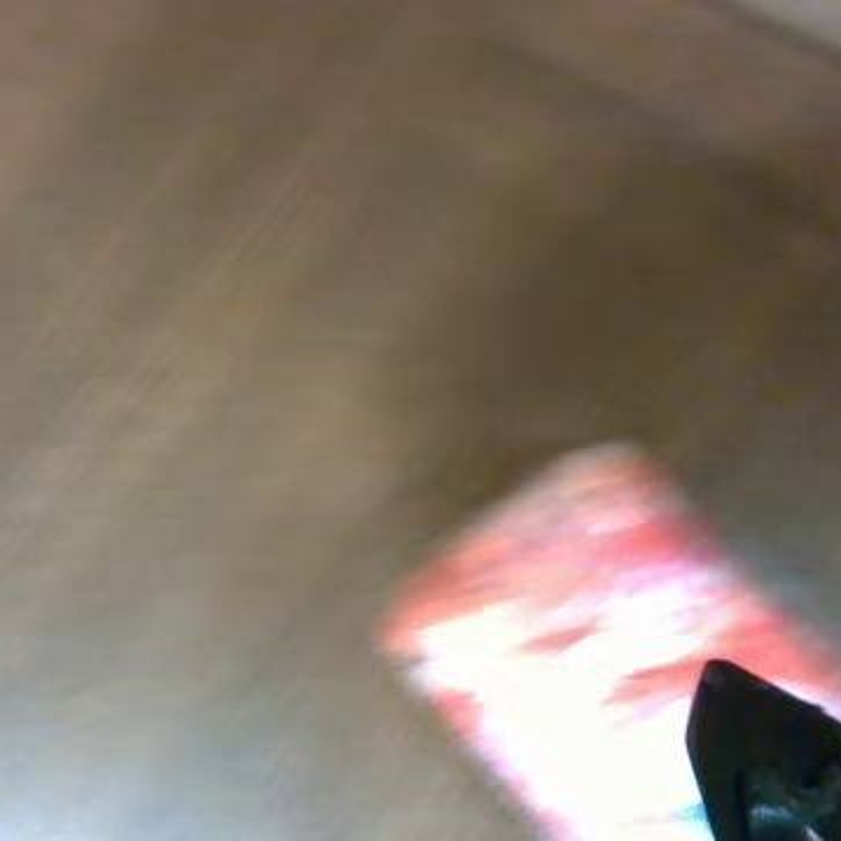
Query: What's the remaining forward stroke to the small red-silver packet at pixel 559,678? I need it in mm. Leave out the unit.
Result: 55
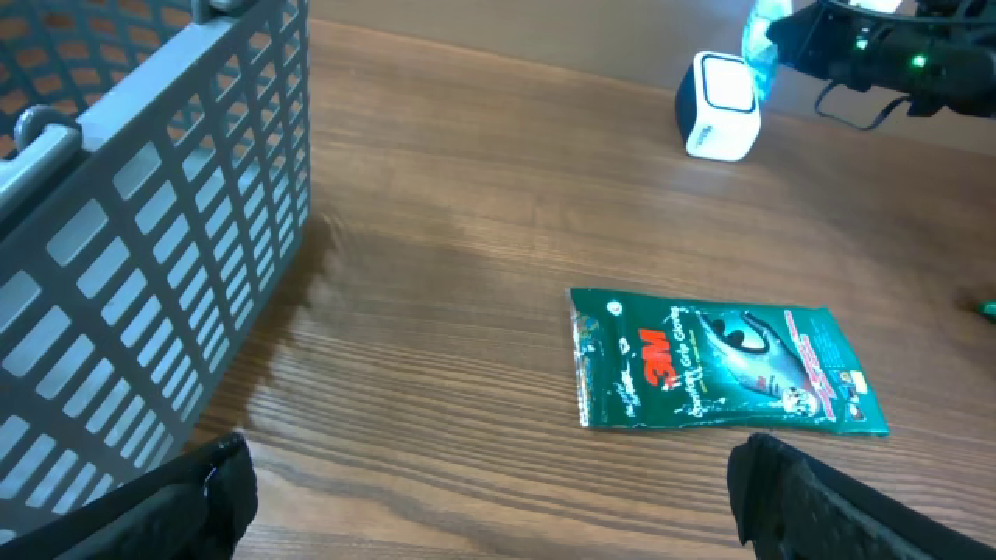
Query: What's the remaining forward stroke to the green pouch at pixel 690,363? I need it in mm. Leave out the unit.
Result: 313
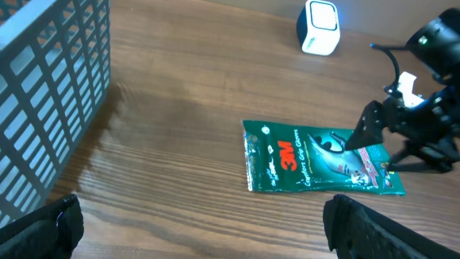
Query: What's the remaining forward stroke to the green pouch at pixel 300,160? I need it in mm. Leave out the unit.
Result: 308
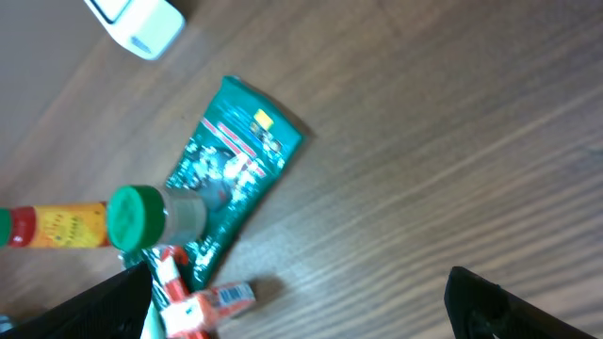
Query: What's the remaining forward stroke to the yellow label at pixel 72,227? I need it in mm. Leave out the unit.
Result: 221
